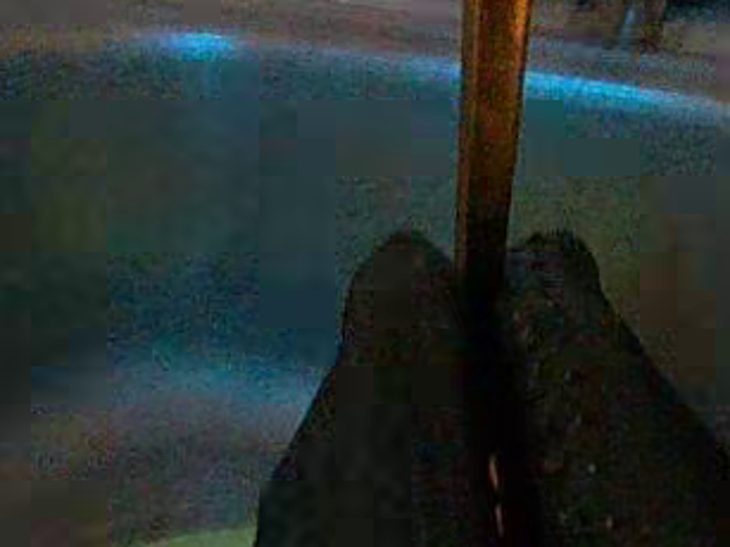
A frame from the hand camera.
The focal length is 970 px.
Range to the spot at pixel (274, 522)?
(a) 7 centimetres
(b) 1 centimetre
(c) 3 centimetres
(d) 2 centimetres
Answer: (a)
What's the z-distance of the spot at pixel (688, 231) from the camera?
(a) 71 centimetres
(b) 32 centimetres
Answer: (b)
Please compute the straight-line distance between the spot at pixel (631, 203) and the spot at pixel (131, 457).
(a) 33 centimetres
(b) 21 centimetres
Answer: (b)
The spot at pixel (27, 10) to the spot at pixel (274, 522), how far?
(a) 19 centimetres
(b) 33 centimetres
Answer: (b)
